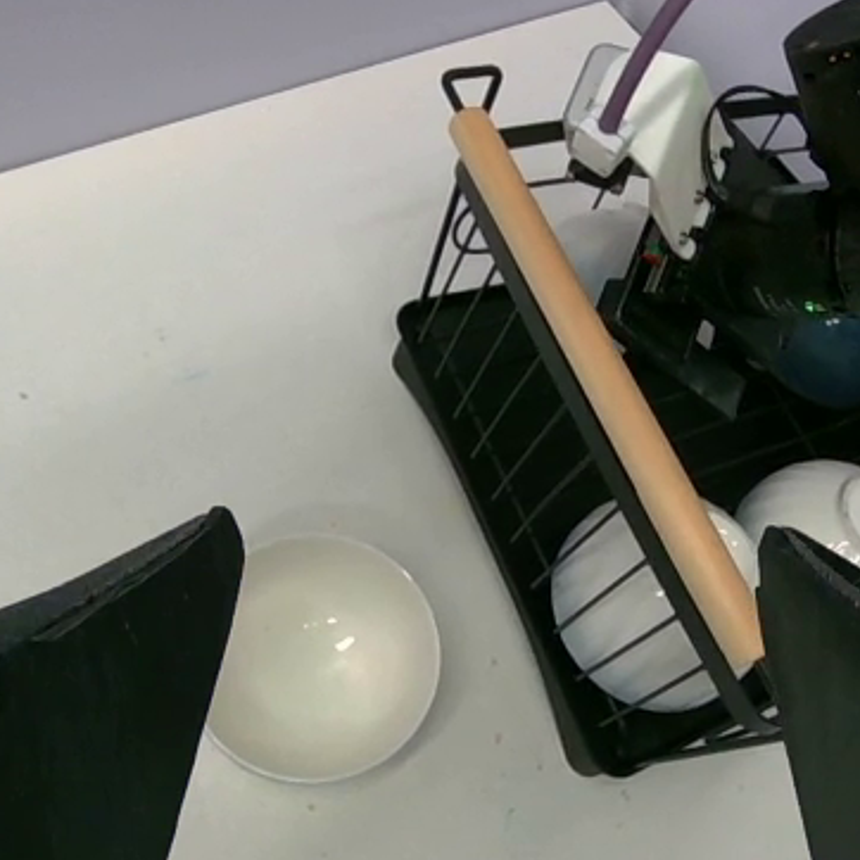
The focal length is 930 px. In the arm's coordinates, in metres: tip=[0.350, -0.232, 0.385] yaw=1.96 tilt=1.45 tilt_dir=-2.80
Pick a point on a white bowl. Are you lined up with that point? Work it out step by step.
White bowl: pixel (333, 652)
Going straight down, the gripper lands at: (269, 847)
Gap right in the picture: about 0.016 m
Gap up in the picture: about 0.090 m
Picture right, in the arm's axes = (cos(yaw), sin(yaw)) = (cos(1.96), sin(1.96)) = (-0.379, 0.925)
Picture up, in the arm's axes = (-sin(yaw), cos(yaw)) = (-0.925, -0.379)
Move = gap right * picture right + gap up * picture up = 0.016 * (-0.379, 0.925) + 0.090 * (-0.925, -0.379) = (-0.089, -0.019) m
Target = tip + move = (0.350, -0.232) + (-0.089, -0.019) = (0.261, -0.251) m
Distance to move = sqrt((-0.089)^2 + (-0.019)^2) = 0.091 m
Lined up (within 0.02 m)? 0.091 >= 0.02, so no
